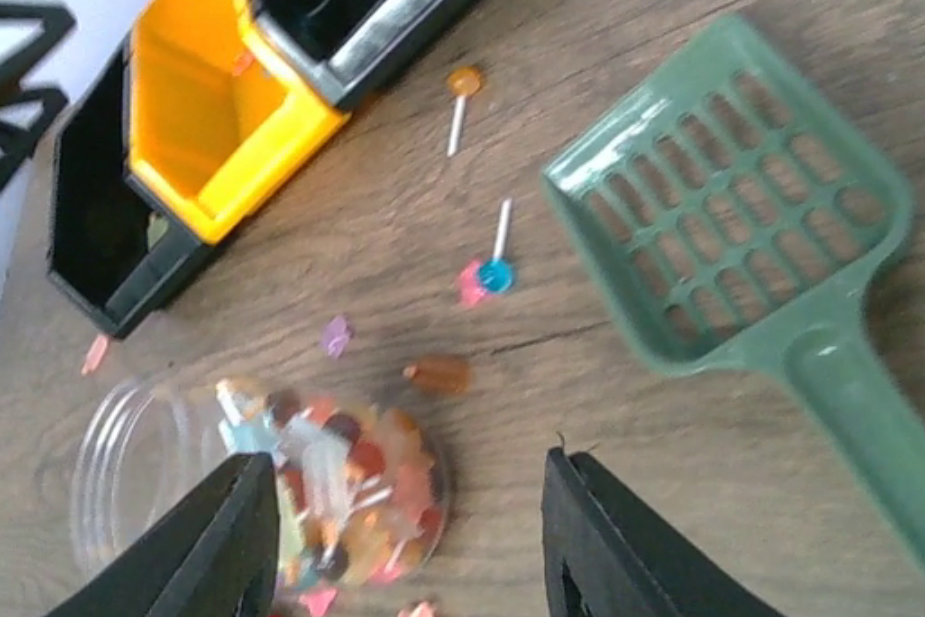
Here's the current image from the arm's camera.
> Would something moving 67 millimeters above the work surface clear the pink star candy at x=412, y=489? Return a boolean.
True
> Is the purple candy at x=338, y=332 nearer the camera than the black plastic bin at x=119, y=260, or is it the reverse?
The purple candy
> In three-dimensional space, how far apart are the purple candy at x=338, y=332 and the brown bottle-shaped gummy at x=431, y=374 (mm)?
73 millimeters
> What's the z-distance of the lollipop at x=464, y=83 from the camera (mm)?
339 millimeters
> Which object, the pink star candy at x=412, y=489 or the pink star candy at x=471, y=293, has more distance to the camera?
The pink star candy at x=471, y=293
